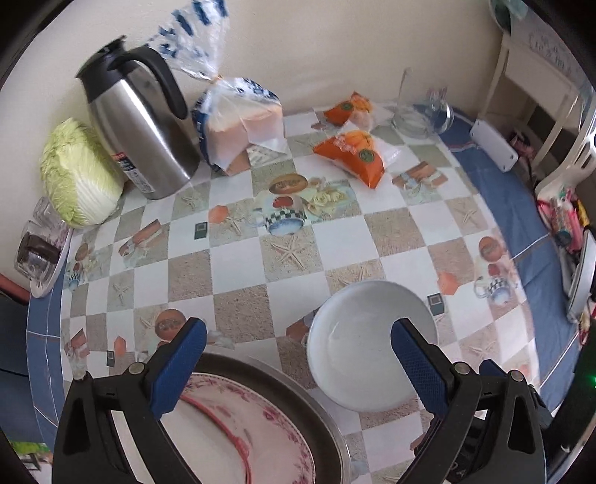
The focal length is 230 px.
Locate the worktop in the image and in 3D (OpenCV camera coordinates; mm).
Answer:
[238, 268], at (-69, 15, 262)

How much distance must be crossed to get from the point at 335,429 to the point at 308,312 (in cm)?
12.5

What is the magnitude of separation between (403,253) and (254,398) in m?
0.219

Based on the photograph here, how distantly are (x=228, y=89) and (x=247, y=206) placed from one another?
161 millimetres

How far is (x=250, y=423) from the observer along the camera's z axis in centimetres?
16.7

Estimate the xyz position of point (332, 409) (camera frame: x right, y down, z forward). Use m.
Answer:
(0.036, 0.156, 0.191)

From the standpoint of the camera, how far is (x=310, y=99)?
0.369 m

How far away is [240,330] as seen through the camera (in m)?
0.233

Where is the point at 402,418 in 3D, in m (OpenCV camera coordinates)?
(0.110, 0.171, 0.177)

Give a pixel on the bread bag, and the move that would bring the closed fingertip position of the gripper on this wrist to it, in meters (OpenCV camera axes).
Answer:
(238, 119), offset (-0.071, -0.201, 0.106)

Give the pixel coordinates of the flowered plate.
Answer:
(238, 432)

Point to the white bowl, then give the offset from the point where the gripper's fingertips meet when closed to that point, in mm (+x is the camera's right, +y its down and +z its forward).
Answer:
(361, 342), offset (64, 51, 77)

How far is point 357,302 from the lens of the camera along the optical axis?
0.196 m

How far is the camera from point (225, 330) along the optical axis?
0.769 feet

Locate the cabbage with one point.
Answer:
(78, 174)

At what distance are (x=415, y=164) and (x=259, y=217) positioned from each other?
25.3cm

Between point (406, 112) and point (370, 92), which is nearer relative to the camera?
point (406, 112)

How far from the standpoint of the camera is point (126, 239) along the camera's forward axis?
0.301m

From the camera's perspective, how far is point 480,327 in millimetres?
201

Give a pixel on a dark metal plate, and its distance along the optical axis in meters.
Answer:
(298,387), 0.152 meters

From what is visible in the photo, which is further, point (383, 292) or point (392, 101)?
point (392, 101)

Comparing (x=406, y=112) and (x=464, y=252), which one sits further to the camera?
(x=406, y=112)

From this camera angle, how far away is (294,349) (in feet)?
0.724
